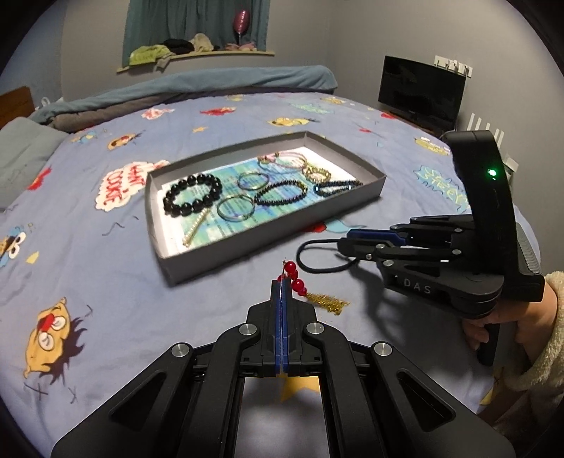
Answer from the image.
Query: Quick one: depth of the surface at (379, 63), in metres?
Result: 1.319
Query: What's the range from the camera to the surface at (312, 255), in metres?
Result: 0.208
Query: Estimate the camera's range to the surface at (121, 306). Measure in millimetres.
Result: 150
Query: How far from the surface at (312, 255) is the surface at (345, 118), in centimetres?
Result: 61.2
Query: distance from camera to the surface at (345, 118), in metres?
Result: 0.631
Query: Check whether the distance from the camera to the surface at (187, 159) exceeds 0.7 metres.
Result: no
